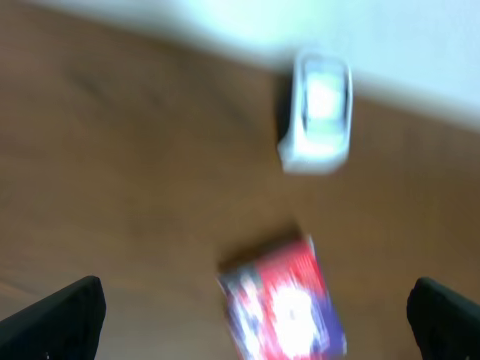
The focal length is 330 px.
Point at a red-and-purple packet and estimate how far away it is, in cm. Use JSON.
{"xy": [285, 321], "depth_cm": 36.9}
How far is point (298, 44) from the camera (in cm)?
46.1
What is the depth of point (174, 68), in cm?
47.3
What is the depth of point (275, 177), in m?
0.49
